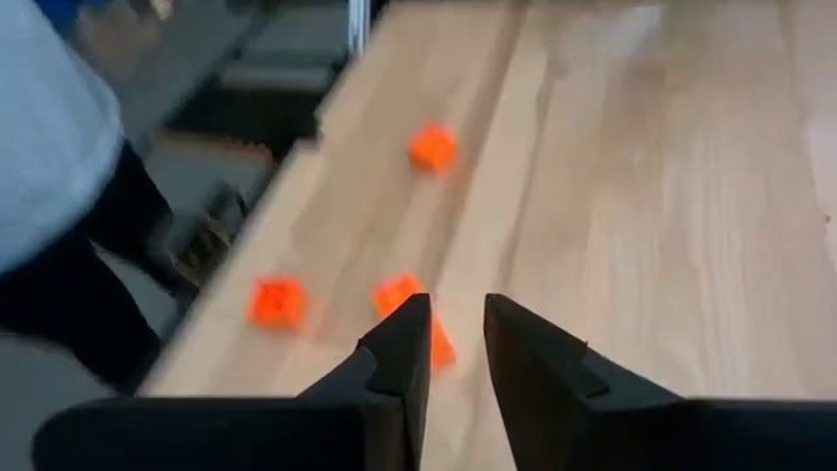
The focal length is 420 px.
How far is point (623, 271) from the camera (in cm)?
28.7
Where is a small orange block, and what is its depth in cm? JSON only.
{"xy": [434, 141], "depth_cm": 37.7}
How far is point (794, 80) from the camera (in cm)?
35.6
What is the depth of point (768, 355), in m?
0.238
